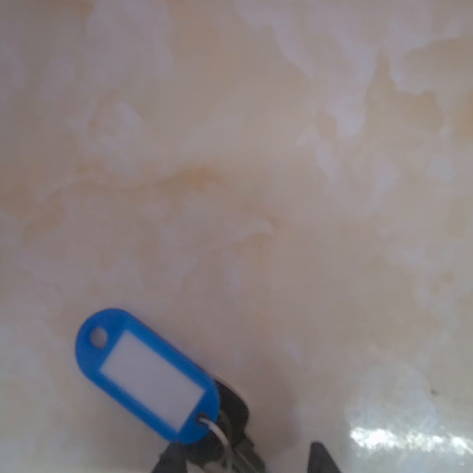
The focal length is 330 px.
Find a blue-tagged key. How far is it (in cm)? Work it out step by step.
Location: (128, 359)
Edges: (82, 325), (200, 417)
Size in the image = √((200 − 82)² + (417 − 325)²) = 150 px
True size ≈ 4.4 cm
Distance = focal length × true size ÷ size in the image = 330 × 4.4 ÷ 150 = 9.7 cm
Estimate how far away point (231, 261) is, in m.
0.10
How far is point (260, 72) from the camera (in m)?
0.09
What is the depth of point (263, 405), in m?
0.10
